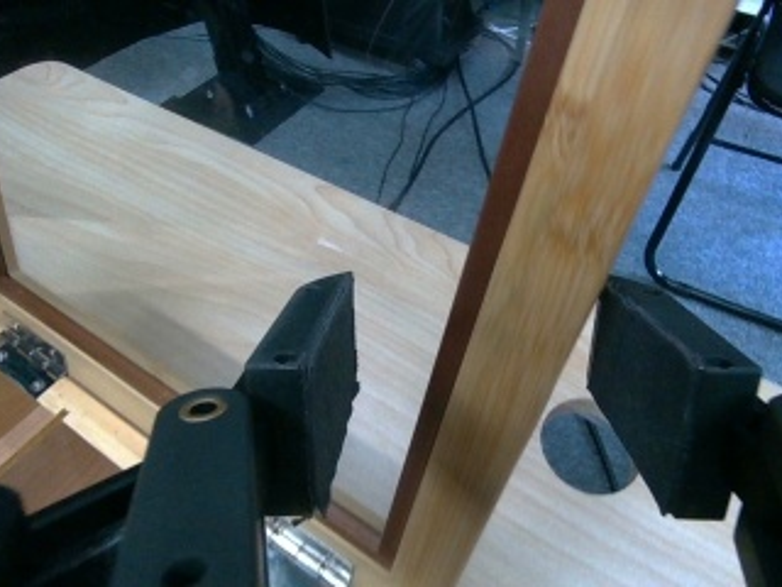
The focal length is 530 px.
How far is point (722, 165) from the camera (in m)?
1.316
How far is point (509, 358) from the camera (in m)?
0.084
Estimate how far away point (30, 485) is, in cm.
19.1
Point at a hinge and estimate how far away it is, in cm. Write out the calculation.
Location: (25, 358)
Opposite edges: (13, 377), (42, 341)
Span in the image = √((42 - 13)² + (377 - 341)²) = 46 px
Actual span ≈ 1.7 cm
Depth = focal length × actual span / span in the image = 530 × 1.7 / 46 = 19.6 cm
